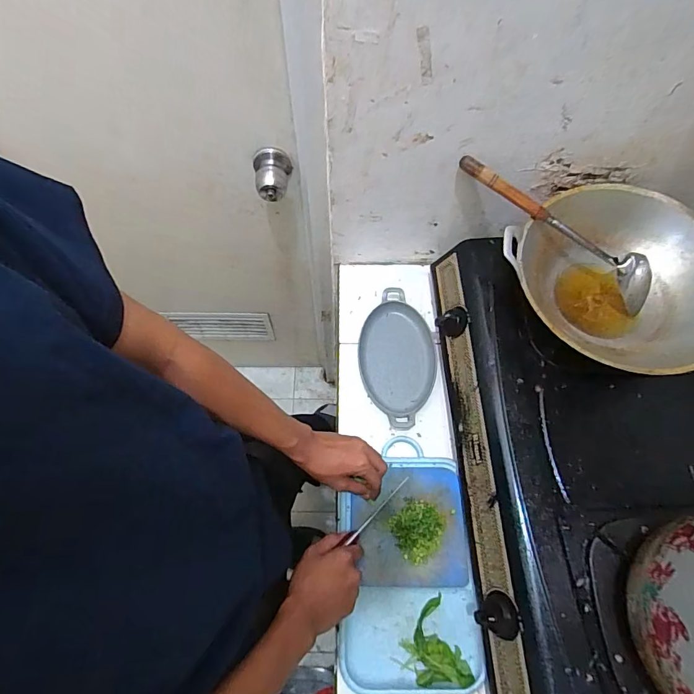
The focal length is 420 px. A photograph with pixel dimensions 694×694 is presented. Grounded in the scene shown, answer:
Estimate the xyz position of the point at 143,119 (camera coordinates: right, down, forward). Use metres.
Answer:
(-0.313, -0.351, 0.643)

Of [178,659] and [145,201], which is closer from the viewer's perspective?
[178,659]

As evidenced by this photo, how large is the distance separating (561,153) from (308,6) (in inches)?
15.19

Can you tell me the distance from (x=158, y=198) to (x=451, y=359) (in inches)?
23.61

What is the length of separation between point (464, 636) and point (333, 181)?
687 millimetres

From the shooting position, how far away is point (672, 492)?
54.9 cm

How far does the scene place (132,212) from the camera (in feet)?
2.568

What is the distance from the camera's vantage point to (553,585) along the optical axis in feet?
1.691

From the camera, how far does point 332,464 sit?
0.572 metres

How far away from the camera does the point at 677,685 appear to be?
1.283 feet

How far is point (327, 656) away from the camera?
1.219m

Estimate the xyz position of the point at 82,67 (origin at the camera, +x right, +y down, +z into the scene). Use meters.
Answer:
(-0.360, -0.381, 0.568)

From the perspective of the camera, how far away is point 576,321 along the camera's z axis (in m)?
0.630

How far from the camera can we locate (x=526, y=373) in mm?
620

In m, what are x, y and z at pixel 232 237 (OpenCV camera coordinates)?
(-0.241, -0.229, 0.874)

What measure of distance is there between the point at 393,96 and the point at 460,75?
81mm

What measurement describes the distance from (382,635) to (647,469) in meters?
0.431

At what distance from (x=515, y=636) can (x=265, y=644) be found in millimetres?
303

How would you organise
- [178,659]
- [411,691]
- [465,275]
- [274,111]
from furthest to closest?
[465,275] → [274,111] → [411,691] → [178,659]

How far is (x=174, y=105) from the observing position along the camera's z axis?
2.048 feet

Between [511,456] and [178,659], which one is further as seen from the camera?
[511,456]

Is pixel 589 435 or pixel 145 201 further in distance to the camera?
pixel 145 201

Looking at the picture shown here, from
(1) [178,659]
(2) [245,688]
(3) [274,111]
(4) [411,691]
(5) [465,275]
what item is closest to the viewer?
(1) [178,659]
